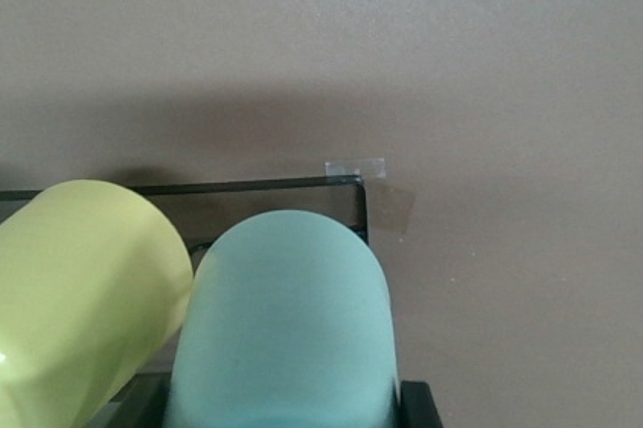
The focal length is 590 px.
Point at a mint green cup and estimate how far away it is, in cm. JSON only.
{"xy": [282, 344], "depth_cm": 13.8}
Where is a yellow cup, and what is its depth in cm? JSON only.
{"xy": [17, 329], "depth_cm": 15.3}
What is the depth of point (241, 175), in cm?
30.0
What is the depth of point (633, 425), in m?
0.34
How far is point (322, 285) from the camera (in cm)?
16.3
